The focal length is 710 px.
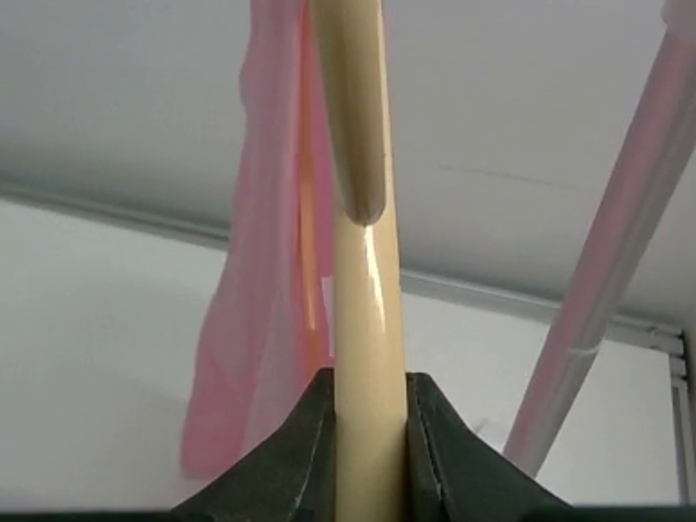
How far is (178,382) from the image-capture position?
72.9 centimetres

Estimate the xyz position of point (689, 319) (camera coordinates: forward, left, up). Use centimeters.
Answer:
(83.0, -41.3, -7.1)

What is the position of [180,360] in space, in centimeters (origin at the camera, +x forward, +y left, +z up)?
(74.5, 17.4, -10.4)

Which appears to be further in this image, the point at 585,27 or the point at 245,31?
the point at 245,31

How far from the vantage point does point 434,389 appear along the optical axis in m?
0.12

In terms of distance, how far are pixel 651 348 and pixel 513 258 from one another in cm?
19.4

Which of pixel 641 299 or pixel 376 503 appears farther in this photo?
pixel 641 299

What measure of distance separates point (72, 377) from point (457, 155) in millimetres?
457

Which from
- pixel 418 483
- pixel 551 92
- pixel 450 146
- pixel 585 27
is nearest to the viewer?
pixel 418 483

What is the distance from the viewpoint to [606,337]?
0.82 metres

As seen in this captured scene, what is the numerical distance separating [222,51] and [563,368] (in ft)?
1.82

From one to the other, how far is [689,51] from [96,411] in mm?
654

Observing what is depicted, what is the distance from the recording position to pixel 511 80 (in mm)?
674

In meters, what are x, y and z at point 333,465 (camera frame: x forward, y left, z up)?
(0.101, 0.002, -0.029)

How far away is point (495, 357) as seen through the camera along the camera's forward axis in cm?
78.1

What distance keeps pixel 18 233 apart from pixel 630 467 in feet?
2.39

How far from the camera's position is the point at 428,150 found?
75.6 centimetres

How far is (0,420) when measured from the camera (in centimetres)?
69.0

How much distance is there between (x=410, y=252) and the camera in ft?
2.85

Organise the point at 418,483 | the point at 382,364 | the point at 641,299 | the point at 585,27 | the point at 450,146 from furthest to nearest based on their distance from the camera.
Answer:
1. the point at 641,299
2. the point at 450,146
3. the point at 585,27
4. the point at 382,364
5. the point at 418,483

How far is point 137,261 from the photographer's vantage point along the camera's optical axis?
32.51 inches

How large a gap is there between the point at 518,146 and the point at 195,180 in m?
0.39
